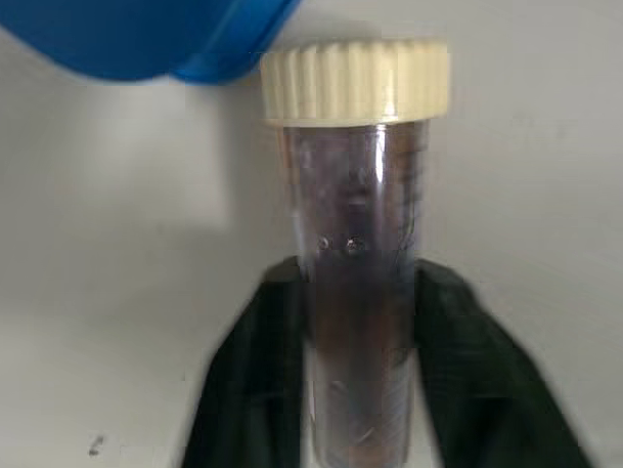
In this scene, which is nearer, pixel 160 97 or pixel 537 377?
pixel 537 377

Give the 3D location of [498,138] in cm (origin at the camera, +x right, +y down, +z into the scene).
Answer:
(4.2, -2.2, 9.1)

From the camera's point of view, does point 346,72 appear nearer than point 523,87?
Yes

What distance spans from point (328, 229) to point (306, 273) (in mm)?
13

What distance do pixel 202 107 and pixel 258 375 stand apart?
60 millimetres

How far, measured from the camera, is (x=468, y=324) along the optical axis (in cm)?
6.8

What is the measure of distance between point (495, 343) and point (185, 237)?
0.250ft

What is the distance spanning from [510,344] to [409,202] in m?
0.030

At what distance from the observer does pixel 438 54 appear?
0.067 m

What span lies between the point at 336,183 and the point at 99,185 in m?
0.064

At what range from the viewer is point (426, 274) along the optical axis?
83 mm

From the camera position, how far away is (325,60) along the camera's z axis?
2.49 inches

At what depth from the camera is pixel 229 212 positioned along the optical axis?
102mm

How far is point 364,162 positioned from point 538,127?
0.048 metres

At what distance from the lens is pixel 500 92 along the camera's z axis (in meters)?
0.087

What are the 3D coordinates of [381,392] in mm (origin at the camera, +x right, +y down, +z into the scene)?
(15, 35, 89)

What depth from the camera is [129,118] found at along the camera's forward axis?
0.093m

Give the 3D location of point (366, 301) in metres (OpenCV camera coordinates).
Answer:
(0.011, 0.013, 0.079)

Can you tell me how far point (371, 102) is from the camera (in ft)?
0.213

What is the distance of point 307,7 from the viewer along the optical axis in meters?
0.082

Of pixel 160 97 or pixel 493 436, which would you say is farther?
pixel 160 97
